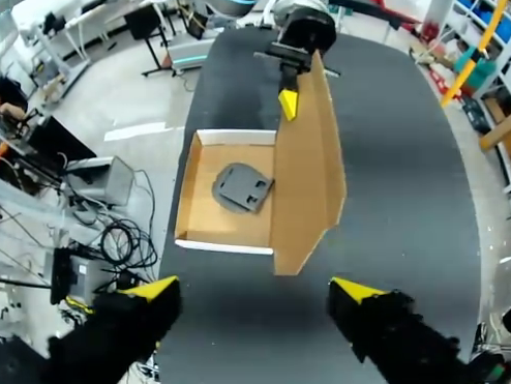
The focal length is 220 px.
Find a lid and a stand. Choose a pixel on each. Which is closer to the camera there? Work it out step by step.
Lid: pixel (304, 176), depth: about 21.4 cm
Stand: pixel (242, 186), depth: about 35.1 cm
Compare the depths: 21.4 < 35.1
Closer to the camera: lid
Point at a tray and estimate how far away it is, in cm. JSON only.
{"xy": [201, 197], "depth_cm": 36.9}
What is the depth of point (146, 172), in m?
1.153
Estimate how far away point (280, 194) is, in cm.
30.3
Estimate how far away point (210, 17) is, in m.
1.325
